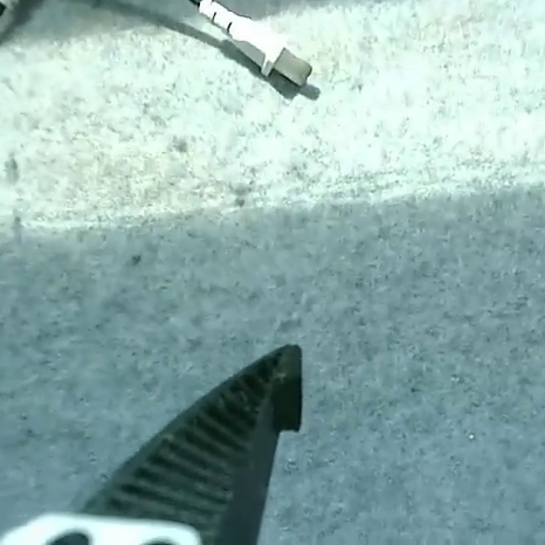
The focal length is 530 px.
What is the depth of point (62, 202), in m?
0.24
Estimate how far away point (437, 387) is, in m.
0.24
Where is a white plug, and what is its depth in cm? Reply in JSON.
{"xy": [264, 47], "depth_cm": 24.5}
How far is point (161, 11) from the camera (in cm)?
24.5
